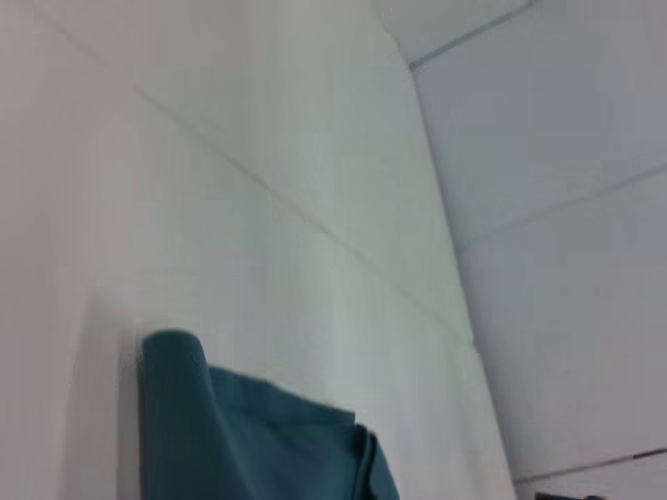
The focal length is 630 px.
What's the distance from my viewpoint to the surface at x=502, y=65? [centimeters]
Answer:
112.7
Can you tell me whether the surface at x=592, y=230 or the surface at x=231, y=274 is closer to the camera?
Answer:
surface at x=231, y=274
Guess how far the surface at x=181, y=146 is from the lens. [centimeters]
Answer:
44.7
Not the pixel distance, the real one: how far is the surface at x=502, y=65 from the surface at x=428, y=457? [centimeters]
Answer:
75.1
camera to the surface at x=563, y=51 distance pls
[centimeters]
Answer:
107.2
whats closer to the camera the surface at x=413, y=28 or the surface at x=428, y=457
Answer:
surface at x=428, y=457
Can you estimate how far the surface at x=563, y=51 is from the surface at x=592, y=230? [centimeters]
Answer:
32.4
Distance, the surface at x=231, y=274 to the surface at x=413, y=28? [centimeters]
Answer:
85.3
